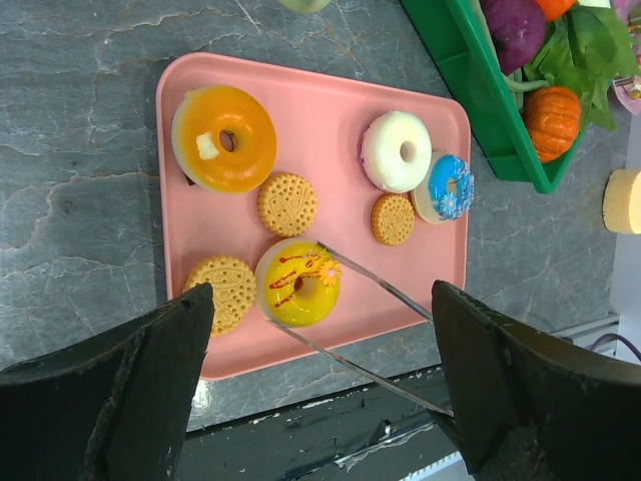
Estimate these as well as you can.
**Question:** Estimate, in the real 3D scene, the distance from point 477,59 to point 562,99. I need it in mm. Number only.
**Answer:** 121

**Question:** Estimate the camera's range to point 477,59. I need it in mm. Number only.
**Answer:** 336

**Question:** How far back from point 230,20 is point 398,39 along the optical axis (mm)? Number only.
**Answer:** 88

**Question:** how far point 416,148 from point 398,39
I need it in mm. Number only.
**Answer:** 107

**Question:** quick check: point 562,99 or point 416,148 closer to cam?
**Answer:** point 416,148

**Question:** Give an estimate of the distance between point 579,99 and point 230,20. I need it in mm. Number only.
**Answer:** 372

**Question:** Does the gap between the lens and point 579,99 exceed 700 mm? Answer yes or no.
**Answer:** No.

**Question:** Say the depth of point 405,85. I need it in mm. Number only.
**Answer:** 366

